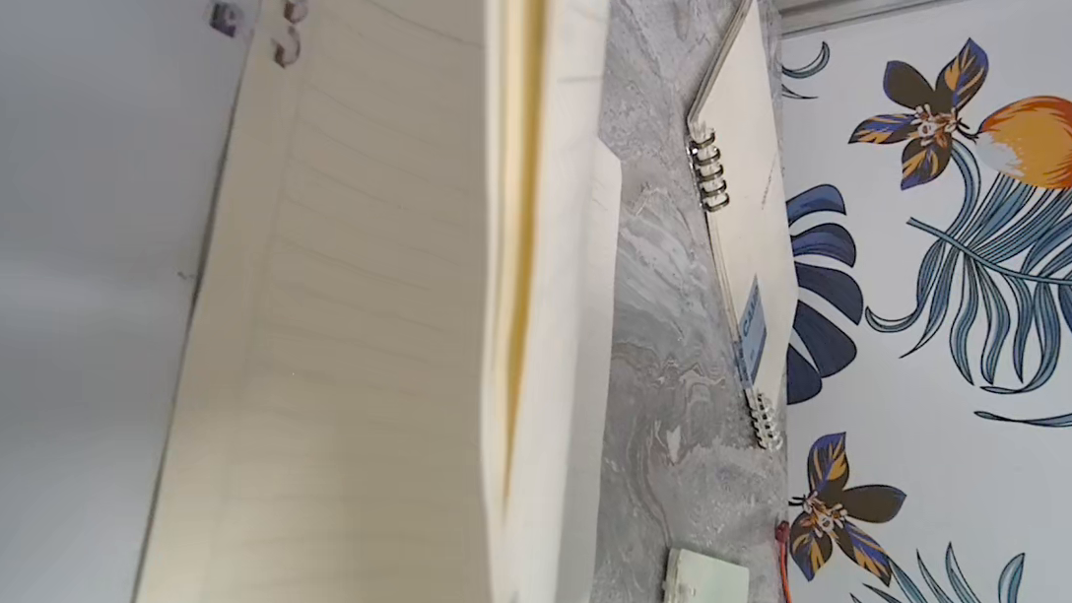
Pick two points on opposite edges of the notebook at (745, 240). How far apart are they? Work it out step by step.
Physical span ≈ 27.1 cm
Endpoints: (722, 44), (770, 448)
Apparent span = sqrt((770 - 722)^2 + (448 - 44)^2) = 407 px
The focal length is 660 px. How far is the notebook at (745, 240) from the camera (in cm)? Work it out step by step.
Depth = focal length * physical span / apparent span = 660 * 27.1 / 407 = 43.9 cm
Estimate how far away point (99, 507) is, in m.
0.113
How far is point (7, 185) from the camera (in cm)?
10.1
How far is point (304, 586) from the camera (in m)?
0.149
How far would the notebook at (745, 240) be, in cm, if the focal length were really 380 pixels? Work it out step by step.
Depth = focal length * physical span / apparent span = 380 * 27.1 / 407 = 25.3 cm
